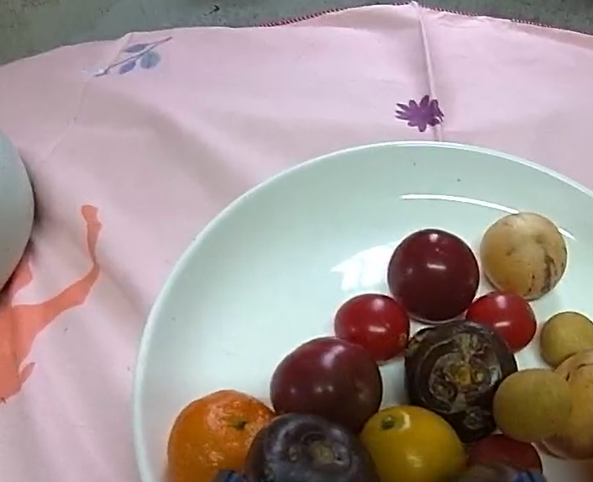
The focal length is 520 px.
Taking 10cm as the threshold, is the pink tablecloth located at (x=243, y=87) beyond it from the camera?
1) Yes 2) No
1)
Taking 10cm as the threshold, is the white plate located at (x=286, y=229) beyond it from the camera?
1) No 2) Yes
2)
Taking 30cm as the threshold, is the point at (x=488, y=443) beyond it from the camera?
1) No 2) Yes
1)
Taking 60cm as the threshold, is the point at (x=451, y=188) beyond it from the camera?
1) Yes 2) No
2)
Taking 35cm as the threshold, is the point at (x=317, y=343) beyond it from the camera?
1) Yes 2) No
2)
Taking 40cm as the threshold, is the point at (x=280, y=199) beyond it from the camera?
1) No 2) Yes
1)
